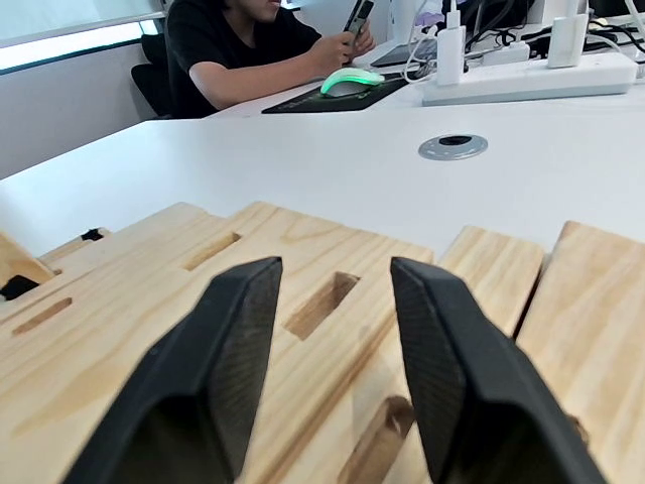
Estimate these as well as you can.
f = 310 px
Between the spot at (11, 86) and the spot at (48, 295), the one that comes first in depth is the spot at (48, 295).
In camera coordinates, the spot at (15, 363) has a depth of 5.3 in.
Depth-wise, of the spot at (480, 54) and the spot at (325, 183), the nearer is the spot at (325, 183).
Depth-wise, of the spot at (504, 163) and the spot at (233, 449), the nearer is the spot at (233, 449).
